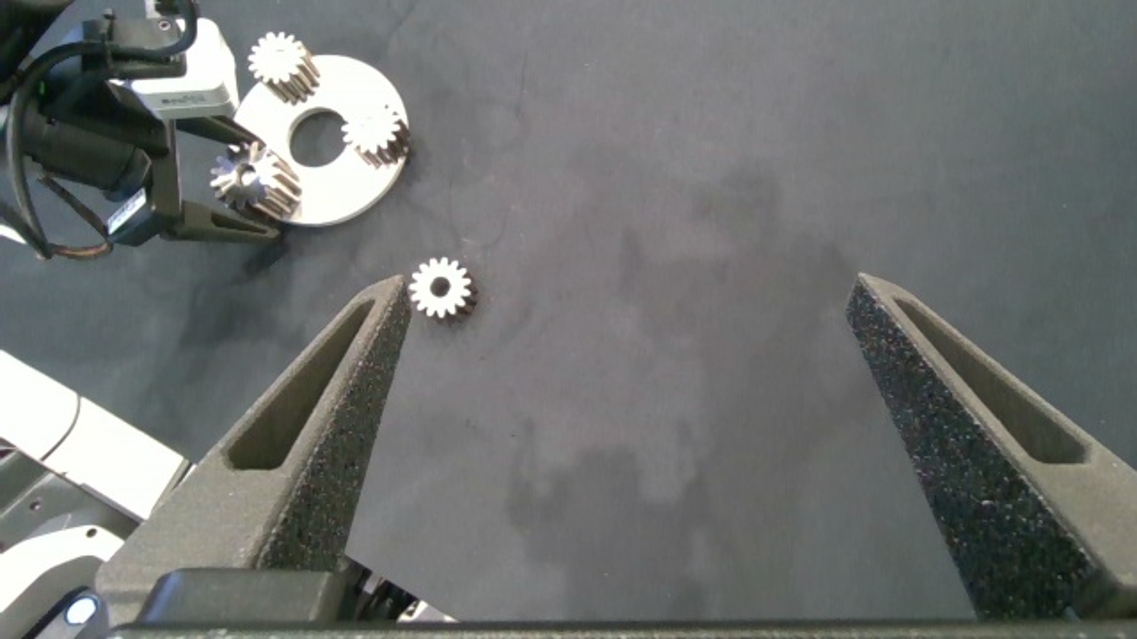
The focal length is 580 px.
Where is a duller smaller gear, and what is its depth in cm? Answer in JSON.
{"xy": [254, 185], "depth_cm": 39.8}
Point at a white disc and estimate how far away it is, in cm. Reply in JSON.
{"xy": [345, 185], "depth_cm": 43.2}
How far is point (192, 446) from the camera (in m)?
0.407
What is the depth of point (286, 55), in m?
0.410
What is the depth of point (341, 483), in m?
0.090
